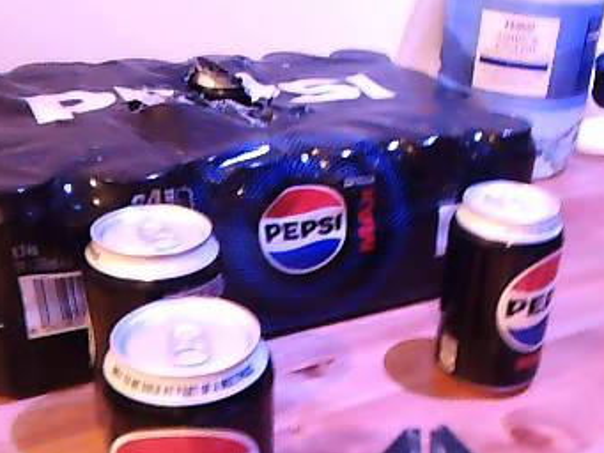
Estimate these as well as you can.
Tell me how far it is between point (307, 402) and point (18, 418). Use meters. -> 0.151 meters
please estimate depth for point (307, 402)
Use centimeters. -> 45.2 centimeters
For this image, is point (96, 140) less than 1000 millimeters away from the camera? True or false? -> True
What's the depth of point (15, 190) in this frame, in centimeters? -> 41.4 centimeters
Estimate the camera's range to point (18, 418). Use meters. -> 0.437 meters
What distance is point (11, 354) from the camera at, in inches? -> 17.2 inches
